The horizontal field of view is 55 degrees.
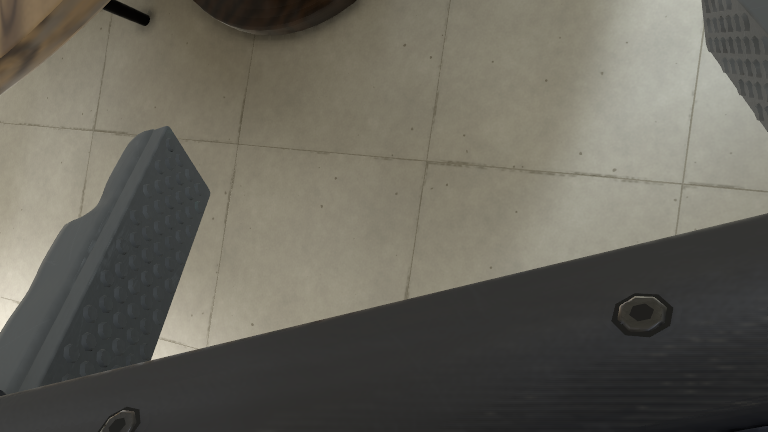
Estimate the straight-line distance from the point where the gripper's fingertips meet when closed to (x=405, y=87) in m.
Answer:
1.11

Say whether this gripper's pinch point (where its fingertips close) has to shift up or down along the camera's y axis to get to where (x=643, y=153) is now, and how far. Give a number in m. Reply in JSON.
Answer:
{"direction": "up", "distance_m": 0.064}

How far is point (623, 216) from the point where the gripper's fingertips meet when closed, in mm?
976

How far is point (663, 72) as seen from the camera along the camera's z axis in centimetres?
106.1

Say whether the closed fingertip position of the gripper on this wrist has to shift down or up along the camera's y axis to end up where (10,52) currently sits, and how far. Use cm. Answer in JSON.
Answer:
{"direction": "up", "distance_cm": 9.6}

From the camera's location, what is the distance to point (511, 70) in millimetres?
1167

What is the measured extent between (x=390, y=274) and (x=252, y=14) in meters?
0.56

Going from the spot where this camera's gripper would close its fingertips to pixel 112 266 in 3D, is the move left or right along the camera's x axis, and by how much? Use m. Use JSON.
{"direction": "left", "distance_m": 0.056}

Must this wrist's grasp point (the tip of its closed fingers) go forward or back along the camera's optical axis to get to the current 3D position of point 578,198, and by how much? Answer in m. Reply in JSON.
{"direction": "forward", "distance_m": 0.946}

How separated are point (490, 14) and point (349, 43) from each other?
0.26 m

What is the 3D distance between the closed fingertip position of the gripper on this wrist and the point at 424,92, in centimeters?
109.7

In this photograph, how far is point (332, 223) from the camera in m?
1.29

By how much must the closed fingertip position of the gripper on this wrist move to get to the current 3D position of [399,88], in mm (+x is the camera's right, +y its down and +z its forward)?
(18, -192, 1103)

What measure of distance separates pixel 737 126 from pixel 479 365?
1071 millimetres

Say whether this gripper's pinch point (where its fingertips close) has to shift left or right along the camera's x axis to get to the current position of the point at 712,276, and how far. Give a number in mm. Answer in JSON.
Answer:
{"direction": "right", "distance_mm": 19}

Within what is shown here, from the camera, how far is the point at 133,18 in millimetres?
1511

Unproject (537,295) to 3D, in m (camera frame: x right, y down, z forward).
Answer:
(0.014, 0.007, 0.066)

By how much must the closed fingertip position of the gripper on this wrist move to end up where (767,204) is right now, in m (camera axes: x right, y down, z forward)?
(0.507, 0.012, 0.831)

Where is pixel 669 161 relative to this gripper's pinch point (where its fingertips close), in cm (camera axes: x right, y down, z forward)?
(39.9, -5.1, 89.2)

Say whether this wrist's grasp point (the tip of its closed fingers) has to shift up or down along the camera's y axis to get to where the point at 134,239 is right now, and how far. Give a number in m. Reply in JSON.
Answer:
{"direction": "down", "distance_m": 0.031}
